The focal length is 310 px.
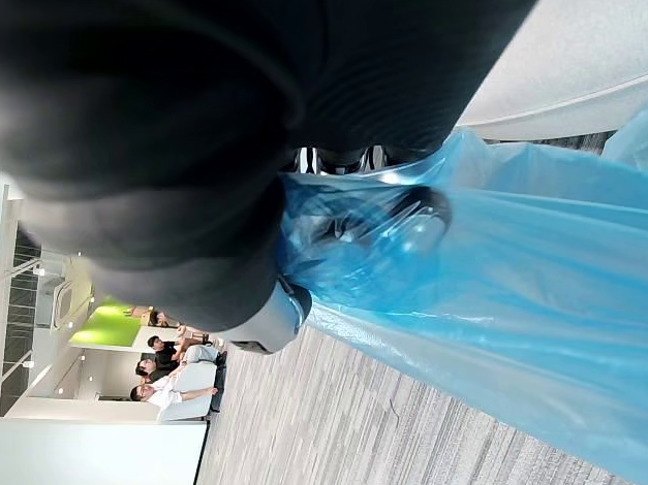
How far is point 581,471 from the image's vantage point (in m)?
0.53

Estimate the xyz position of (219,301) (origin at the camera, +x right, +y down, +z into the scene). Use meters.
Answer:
(-0.024, 0.014, 0.070)

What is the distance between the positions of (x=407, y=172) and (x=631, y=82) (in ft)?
1.22

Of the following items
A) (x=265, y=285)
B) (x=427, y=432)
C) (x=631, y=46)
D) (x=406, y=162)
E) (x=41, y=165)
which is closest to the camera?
(x=41, y=165)

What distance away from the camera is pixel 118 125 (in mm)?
40

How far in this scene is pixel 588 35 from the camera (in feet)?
1.09

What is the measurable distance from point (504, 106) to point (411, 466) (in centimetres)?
94.0

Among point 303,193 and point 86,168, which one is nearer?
point 86,168

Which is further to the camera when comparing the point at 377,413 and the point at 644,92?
the point at 377,413

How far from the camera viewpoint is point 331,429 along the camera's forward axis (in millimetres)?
1304

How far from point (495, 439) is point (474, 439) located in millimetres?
57

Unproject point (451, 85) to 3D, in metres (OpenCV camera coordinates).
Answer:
(0.024, -0.030, 0.061)

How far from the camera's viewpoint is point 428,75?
0.06 m

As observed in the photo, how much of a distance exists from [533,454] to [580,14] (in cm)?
73.4

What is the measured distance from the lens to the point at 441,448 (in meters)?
0.81

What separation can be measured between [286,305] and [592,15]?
1.463ft

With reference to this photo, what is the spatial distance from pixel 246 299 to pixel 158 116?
4.7cm

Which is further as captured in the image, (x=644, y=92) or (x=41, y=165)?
(x=644, y=92)

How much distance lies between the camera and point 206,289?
0.213 ft

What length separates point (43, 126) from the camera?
0.04 meters

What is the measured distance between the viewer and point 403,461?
35.80 inches

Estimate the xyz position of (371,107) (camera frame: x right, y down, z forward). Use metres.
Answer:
(0.009, -0.027, 0.064)

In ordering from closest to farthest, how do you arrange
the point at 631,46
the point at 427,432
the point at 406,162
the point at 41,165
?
1. the point at 41,165
2. the point at 406,162
3. the point at 631,46
4. the point at 427,432
